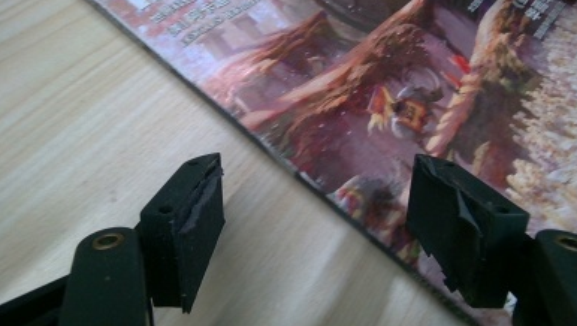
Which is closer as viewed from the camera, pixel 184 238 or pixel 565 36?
pixel 184 238

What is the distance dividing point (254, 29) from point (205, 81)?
0.03 metres

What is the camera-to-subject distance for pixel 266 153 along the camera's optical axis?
12.2 cm

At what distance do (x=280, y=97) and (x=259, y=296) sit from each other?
0.233 feet

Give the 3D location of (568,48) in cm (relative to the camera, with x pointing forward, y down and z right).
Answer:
(15.7, -5.6, 13.7)

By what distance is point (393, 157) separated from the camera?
4.68 inches

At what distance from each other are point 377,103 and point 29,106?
0.13 metres

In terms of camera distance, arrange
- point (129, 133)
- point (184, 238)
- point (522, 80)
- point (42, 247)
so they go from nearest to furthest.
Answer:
1. point (184, 238)
2. point (42, 247)
3. point (129, 133)
4. point (522, 80)

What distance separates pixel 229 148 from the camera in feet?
0.40

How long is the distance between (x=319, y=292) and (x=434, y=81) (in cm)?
9.8

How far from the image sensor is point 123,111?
12.2cm

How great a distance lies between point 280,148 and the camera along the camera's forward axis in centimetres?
11.6

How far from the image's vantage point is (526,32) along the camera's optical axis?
159 millimetres

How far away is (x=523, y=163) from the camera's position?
0.12m

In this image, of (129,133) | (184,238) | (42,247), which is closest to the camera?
(184,238)

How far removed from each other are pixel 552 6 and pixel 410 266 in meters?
0.17

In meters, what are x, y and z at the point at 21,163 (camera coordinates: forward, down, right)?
(0.108, 0.000, -0.089)

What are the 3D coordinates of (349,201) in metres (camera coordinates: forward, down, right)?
(0.111, 0.013, 0.021)

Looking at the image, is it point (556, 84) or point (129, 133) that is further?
point (556, 84)

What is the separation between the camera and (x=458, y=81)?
13.8 centimetres

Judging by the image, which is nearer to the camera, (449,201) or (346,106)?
(449,201)

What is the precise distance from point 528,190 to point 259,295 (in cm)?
10.4

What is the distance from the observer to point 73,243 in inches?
3.91
